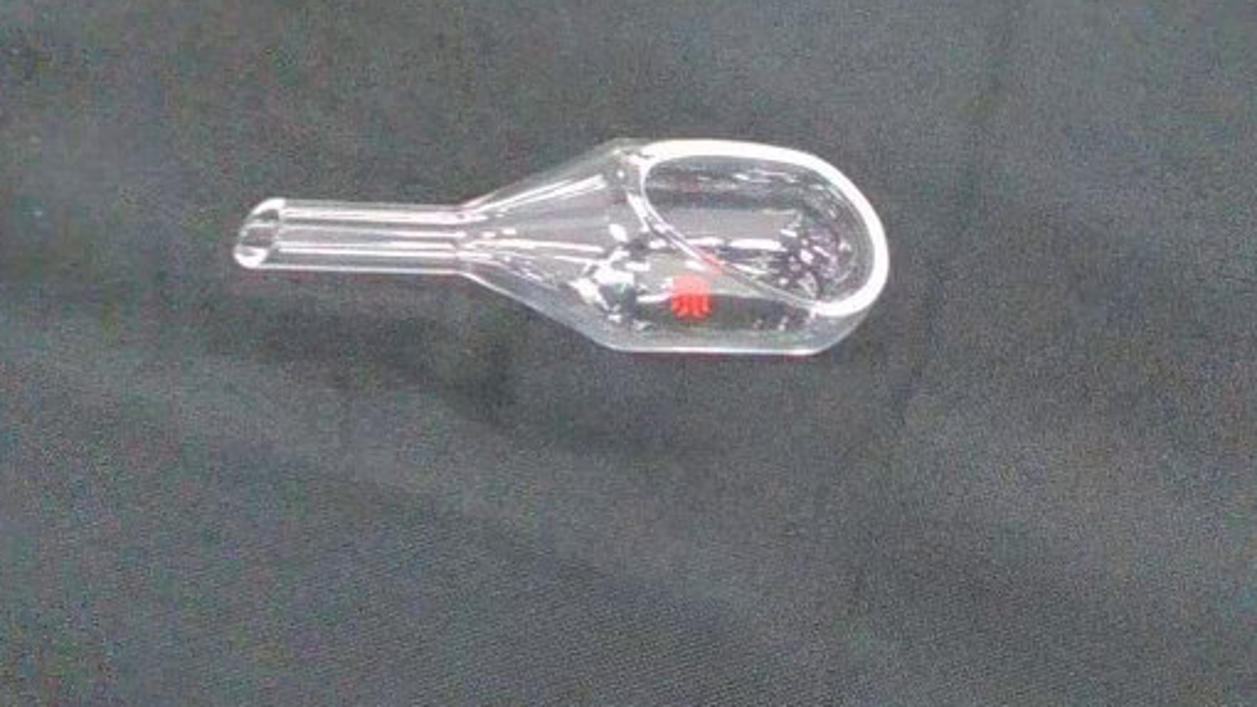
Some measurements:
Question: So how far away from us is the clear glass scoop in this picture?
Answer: 10.1 inches

